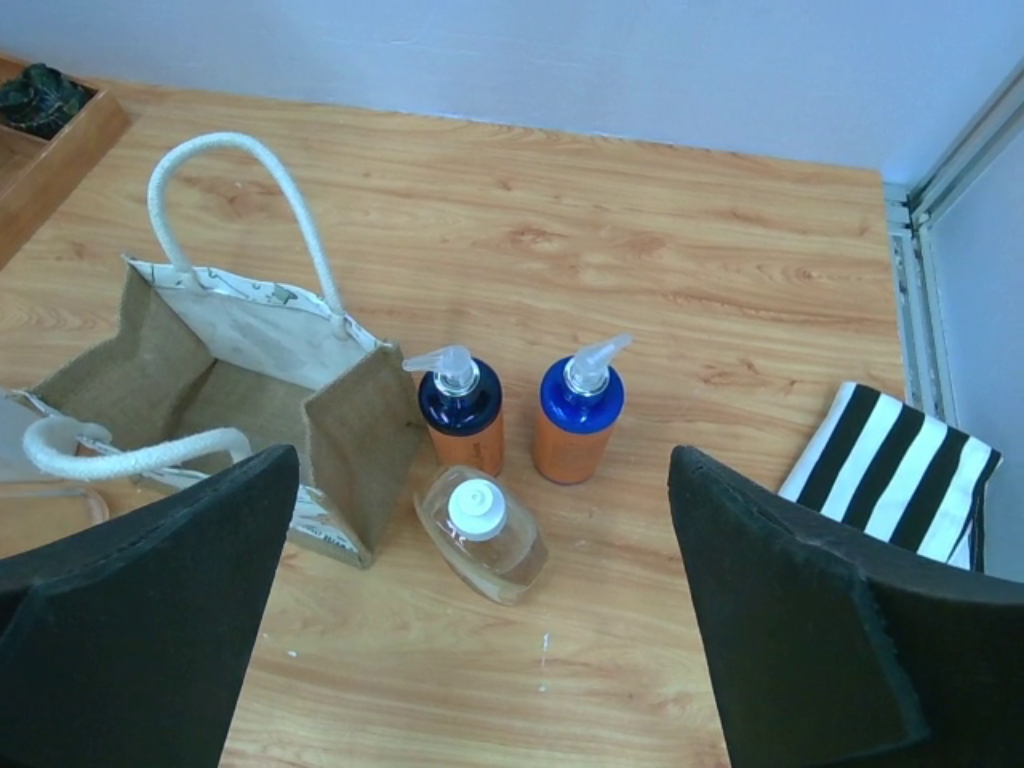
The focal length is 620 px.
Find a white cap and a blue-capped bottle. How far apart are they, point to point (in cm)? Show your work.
White cap: at (477, 516), depth ≈ 32.6 cm
Blue-capped bottle: at (581, 388), depth ≈ 38.3 cm
Difference in the image plane ≈ 9.0 cm
Depth difference = 38.3 - 32.6 = 5.7 cm
Total distance = √(difference in the image plane² + depth difference²) = √(9.0² + 5.7²) = 10.7 cm
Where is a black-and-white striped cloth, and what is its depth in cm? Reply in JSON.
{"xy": [887, 471], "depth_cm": 49.9}
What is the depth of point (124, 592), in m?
0.083
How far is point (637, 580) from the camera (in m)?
0.489
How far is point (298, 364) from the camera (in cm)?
52.4
